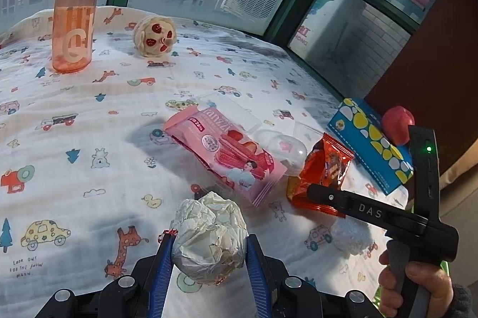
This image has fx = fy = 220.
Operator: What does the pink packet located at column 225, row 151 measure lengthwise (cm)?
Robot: 12.7cm
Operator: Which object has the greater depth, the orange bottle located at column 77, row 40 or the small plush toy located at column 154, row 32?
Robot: The small plush toy
